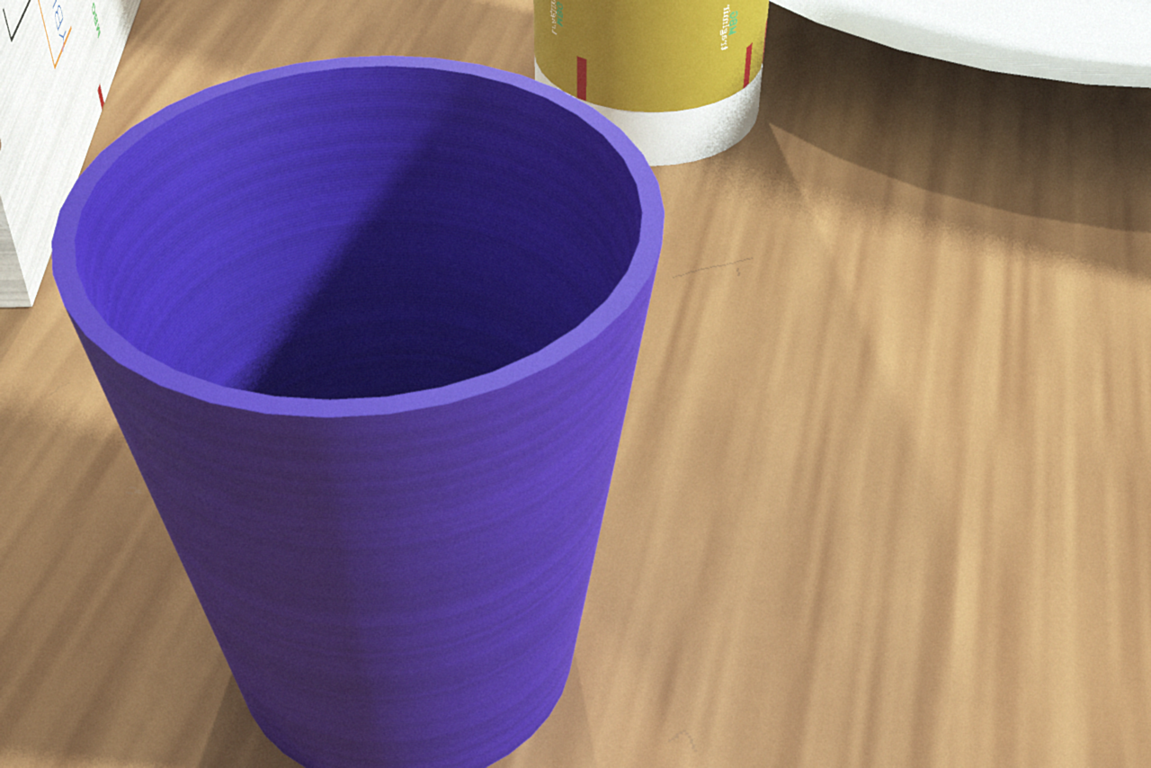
> I'd like to know how much farther the cup @ 366,285 is than pixel 584,354 from where the camera is.
Roughly 68 mm
> which of pixel 503,388 and pixel 72,44 does the camera see from farther away
Pixel 72,44
> Nearer to camera: pixel 813,60, or pixel 200,537?
Pixel 200,537
> Distance from camera to pixel 191,577: does it exceed 100 mm?
Yes
> What distance separates pixel 562,306 from the camera?
Roughly 254 mm
